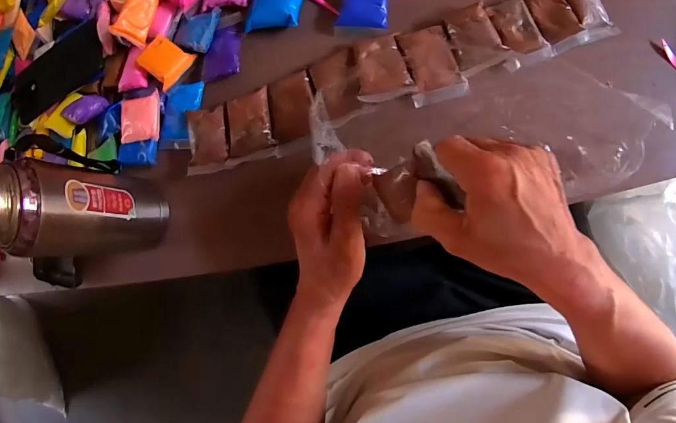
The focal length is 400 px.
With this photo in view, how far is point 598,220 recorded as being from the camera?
50.2 centimetres

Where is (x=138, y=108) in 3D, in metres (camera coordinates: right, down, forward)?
(-0.226, -0.107, 0.397)

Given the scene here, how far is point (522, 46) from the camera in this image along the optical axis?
33.5 cm

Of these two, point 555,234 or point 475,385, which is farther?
point 475,385

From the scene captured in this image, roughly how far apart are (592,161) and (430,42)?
0.20 metres

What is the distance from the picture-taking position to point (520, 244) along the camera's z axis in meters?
0.23

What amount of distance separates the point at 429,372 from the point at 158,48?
17.18 inches

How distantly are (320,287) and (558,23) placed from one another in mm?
341

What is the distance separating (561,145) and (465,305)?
20.0 cm

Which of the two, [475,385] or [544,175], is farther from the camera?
[475,385]

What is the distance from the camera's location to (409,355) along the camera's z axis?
395 mm

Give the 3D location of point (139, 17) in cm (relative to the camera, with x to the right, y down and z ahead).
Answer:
(-24.0, -21.2, 38.4)

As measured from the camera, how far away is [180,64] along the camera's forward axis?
0.40 meters

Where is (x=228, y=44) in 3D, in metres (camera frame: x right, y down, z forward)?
(-0.124, -0.174, 0.396)

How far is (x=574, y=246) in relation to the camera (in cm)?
23.0

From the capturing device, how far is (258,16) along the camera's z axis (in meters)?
0.39

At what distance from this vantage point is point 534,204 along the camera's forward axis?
0.739ft

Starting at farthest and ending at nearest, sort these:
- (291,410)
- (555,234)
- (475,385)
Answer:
(291,410) > (475,385) > (555,234)

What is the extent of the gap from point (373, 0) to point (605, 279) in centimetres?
33.2

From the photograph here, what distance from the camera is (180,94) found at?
1.349 feet

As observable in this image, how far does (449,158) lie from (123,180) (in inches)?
14.05

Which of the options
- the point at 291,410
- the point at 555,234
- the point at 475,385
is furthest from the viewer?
the point at 291,410
